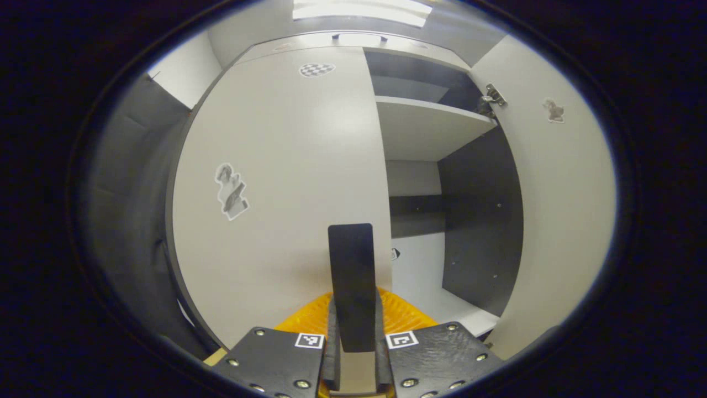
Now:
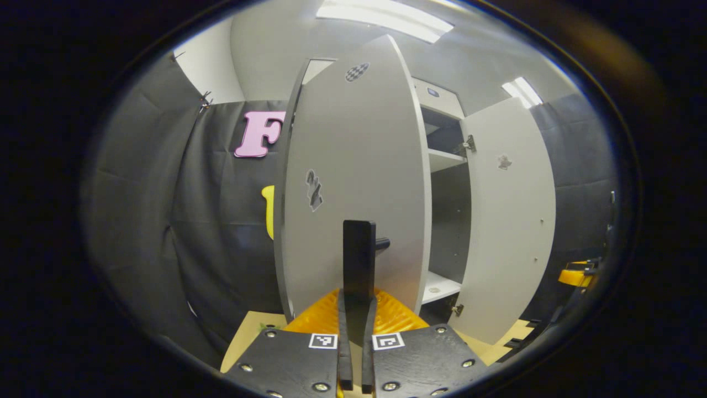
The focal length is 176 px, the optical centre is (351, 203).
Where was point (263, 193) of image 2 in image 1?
hidden
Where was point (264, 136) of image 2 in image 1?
hidden
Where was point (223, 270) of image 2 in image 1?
hidden
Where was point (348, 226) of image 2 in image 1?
moved
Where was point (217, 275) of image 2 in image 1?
hidden
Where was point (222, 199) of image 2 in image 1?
hidden
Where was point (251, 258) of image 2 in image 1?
hidden
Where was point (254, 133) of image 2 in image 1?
hidden
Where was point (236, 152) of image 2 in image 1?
hidden
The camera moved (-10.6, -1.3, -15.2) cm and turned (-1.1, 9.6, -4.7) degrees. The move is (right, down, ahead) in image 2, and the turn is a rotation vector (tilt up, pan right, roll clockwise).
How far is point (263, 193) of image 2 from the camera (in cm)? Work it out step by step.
Match in image 1: hidden, so can't triangulate
Estimated depth ≈ 79.7 cm
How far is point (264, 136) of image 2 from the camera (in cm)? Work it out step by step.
Match in image 1: hidden, so can't triangulate
Estimated depth ≈ 80.8 cm
